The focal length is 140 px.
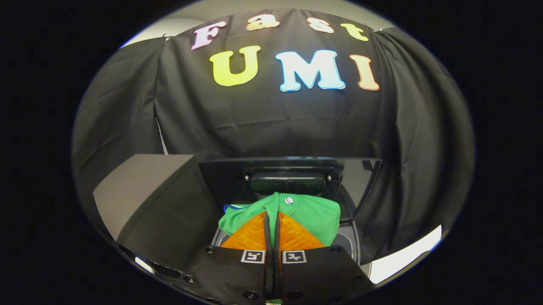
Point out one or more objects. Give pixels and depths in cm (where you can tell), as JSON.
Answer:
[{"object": "grey box-like block", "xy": [152, 199]}, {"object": "green garment", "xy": [314, 214]}, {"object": "washing machine", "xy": [351, 244], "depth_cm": 22.6}]

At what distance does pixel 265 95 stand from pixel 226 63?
0.378 m

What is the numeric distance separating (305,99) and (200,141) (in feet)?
2.389

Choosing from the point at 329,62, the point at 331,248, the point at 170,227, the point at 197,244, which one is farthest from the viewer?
the point at 329,62

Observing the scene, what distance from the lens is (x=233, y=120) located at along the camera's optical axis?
0.769m

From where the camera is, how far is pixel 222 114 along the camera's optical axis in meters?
0.758

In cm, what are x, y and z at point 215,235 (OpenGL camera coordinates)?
(-14.9, -22.2, -27.3)

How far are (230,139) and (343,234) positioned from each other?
2.614 feet

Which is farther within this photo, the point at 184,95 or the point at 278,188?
the point at 184,95

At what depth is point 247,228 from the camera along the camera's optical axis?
10.1 cm

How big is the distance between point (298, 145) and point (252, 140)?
0.882 ft

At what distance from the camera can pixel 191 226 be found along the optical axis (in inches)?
8.86

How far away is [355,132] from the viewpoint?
70.7 cm

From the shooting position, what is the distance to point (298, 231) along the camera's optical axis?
9.6cm

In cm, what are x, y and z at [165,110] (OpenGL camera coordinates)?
(-76.3, 38.2, -67.8)

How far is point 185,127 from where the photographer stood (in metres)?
0.782

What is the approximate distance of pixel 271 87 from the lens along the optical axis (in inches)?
26.20

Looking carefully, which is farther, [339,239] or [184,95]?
[184,95]
